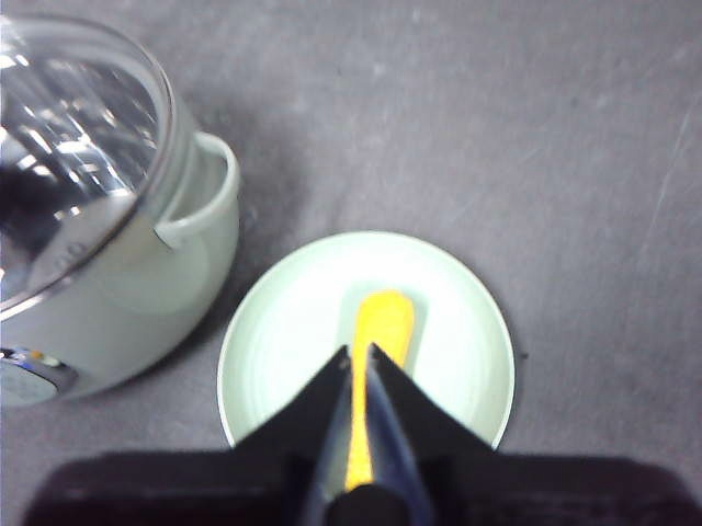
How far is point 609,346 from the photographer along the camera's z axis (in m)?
0.348

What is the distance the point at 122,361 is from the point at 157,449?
0.073 metres

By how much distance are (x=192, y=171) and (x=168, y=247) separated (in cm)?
5.0

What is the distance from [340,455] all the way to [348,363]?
0.021 meters

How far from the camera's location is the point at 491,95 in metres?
0.470

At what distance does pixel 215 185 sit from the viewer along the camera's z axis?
0.320 m

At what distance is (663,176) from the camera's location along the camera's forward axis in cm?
40.8

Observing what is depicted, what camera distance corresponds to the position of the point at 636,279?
368mm

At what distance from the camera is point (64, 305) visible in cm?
26.4

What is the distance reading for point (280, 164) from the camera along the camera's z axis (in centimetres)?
45.7

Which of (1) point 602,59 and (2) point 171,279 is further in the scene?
(1) point 602,59

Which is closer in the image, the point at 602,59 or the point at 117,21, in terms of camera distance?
the point at 602,59

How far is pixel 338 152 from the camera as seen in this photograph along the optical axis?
458 millimetres

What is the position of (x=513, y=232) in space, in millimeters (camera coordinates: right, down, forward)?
(124, -23, 398)

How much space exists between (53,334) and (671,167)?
0.464 metres

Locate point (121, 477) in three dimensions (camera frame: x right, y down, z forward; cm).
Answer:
(-2.6, 2.3, 5.4)

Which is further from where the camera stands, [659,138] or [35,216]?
[659,138]

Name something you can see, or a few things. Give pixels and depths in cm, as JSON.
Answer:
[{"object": "plate", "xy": [461, 318], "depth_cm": 35.9}]
